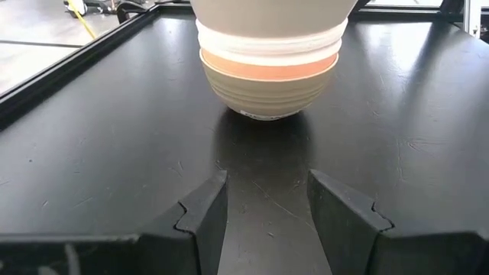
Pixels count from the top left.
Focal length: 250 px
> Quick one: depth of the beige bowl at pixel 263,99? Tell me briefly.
The depth is 240 mm.
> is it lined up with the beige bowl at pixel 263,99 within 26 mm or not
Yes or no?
Yes
